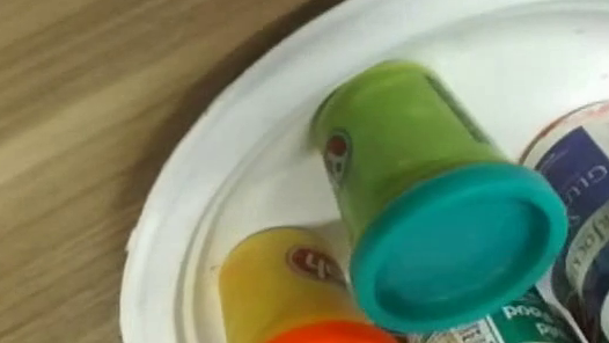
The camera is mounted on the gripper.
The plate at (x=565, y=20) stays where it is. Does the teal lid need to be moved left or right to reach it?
right

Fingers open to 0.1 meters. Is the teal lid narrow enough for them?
yes

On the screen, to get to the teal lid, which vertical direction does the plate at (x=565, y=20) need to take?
down

